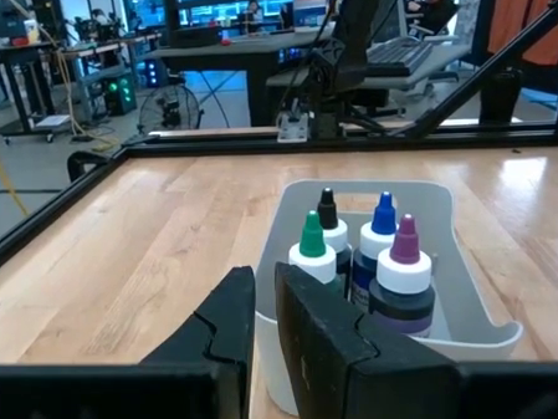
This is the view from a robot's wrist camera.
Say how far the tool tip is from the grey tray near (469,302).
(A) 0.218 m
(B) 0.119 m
(A) 0.218 m

